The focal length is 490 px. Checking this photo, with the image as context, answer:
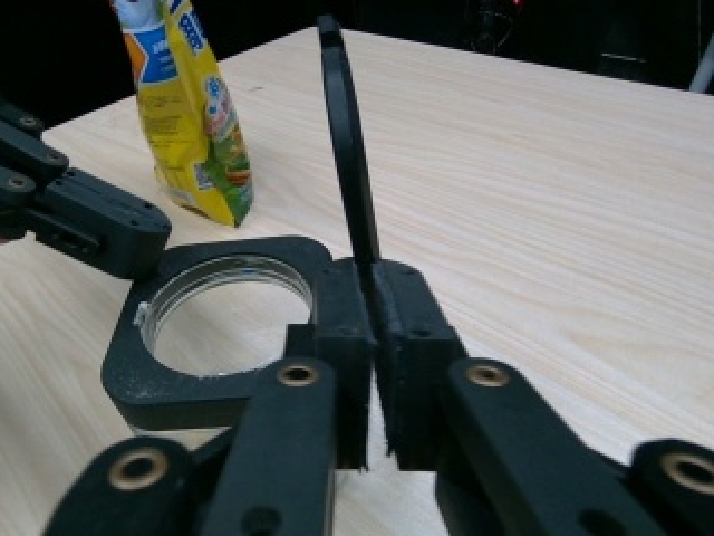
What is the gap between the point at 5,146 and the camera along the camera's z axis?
0.152 m

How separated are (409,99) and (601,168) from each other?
0.633ft

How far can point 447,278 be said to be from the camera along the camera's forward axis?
288 millimetres

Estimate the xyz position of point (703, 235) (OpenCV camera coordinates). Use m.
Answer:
(0.212, -0.020, 0.311)

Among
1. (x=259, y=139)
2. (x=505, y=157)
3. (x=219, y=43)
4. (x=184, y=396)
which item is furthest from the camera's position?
(x=219, y=43)

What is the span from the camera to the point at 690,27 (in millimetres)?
1622

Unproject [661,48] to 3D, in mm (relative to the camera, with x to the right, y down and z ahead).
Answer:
(1040, -755, 1727)

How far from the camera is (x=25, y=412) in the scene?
0.733 ft

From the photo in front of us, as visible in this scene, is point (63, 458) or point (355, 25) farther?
point (355, 25)

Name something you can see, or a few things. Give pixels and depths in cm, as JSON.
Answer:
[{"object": "yellow snack pouch", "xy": [190, 110], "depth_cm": 27.7}]

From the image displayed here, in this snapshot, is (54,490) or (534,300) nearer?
(54,490)

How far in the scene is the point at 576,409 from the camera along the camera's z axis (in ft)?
0.729

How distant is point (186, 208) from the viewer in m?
0.348

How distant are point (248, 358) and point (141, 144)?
0.924 feet

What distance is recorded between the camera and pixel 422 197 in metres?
0.352

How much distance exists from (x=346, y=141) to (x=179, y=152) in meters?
0.243

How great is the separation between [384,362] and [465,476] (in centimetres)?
2.3

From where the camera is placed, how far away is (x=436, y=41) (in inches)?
61.61
